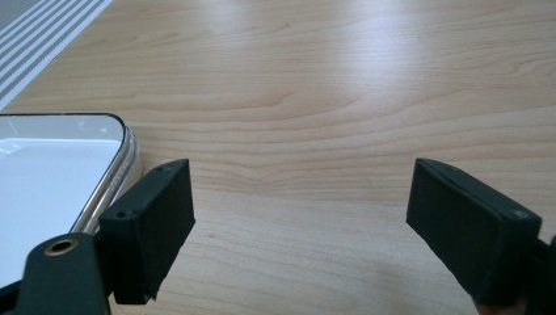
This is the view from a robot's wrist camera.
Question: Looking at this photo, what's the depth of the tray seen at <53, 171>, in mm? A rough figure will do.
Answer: Roughly 189 millimeters

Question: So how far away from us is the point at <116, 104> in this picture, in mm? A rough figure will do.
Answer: Roughly 238 millimeters

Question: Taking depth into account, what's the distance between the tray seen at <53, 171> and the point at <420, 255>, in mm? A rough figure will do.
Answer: Roughly 226 millimeters

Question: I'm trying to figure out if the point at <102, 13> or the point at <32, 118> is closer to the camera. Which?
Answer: The point at <32, 118>

